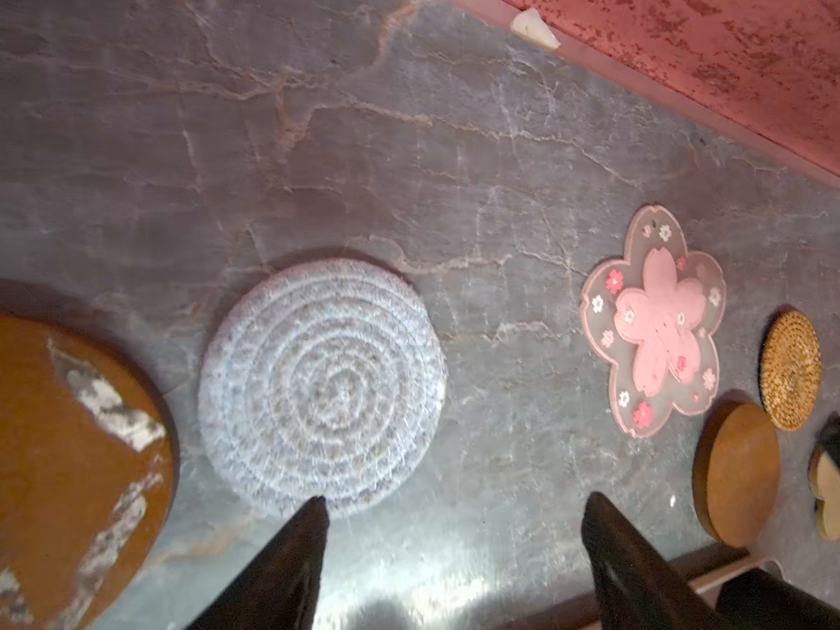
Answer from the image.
Sorting the grey woven round and the brown disc by pixel x in ascending order, which comes first, the brown disc or the grey woven round? Answer: The brown disc
From the camera's viewpoint, on which side of the grey woven round is the brown disc not located: right or left? Answer: Right
